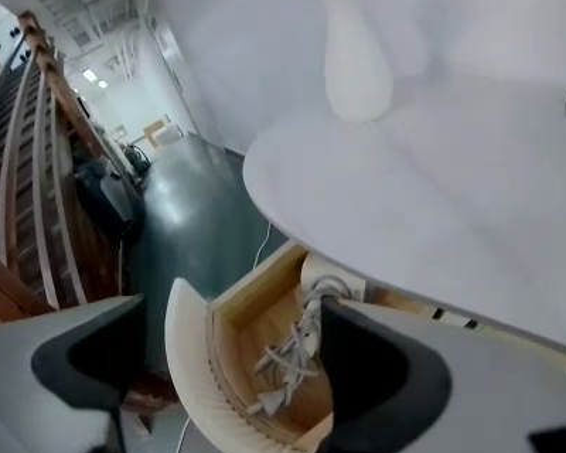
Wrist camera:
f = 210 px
Prompt: need distance the white hair dryer at x=328, y=278 to the spot at x=319, y=183
Options: 22.7 centimeters | 16.0 centimeters
Response: 16.0 centimeters

Prompt: closest to cam between the white hair dryer at x=328, y=278 and the spot at x=232, y=135?
Options: the spot at x=232, y=135 | the white hair dryer at x=328, y=278
Response: the white hair dryer at x=328, y=278

Prompt: Need to know how much deeper the spot at x=204, y=108 is than the spot at x=319, y=183.
Options: 109.8 centimeters | 66.4 centimeters | 181.5 centimeters
Response: 181.5 centimeters

